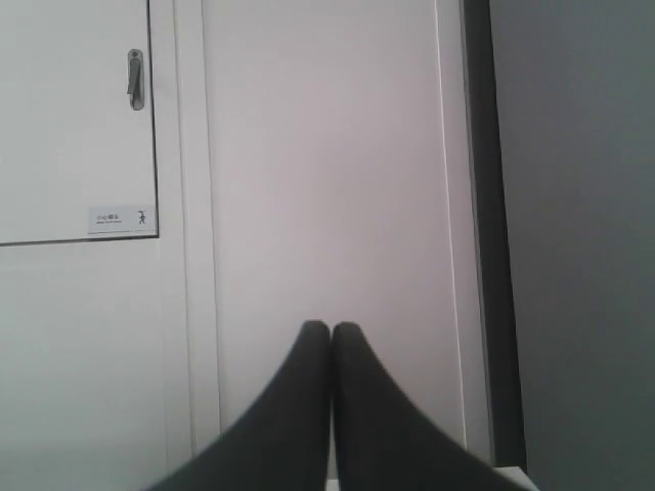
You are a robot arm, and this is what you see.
how far away is the door handle at pixel [136, 78] from the camera in this shot
[cm] Just the number.
Answer:
109.9
Please tell me the depth of point [67, 304] as seen from the camera. [cm] Just the number.
Answer:
109.6
Any idea how far point [355, 134] is from point [470, 40]? [cm] Just the number.
Answer:
30.7
Along the viewing direction, how far away is point [399, 297]? [cm] Just the number.
Answer:
113.1
Please report the distance between the lens and point [355, 134]. [cm] Just the number.
Answer:
114.2
